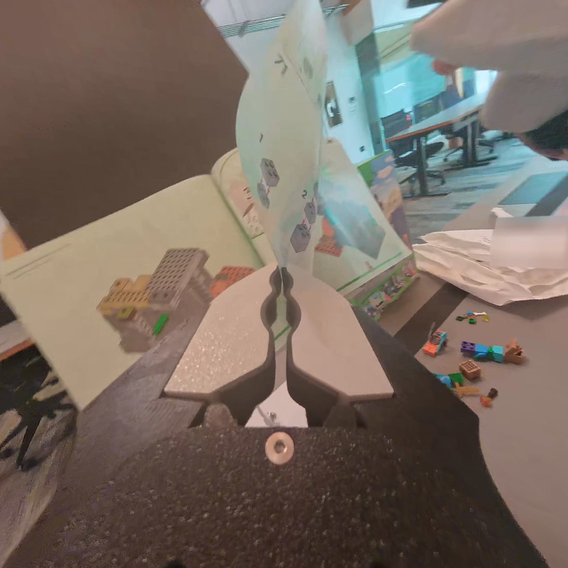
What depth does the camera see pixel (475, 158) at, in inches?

128.1

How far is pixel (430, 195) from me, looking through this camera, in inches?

113.3

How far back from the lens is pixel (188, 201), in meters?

0.220

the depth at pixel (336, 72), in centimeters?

492.1

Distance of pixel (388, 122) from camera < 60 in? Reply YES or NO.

NO

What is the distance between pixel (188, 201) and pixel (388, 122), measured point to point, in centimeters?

391.6

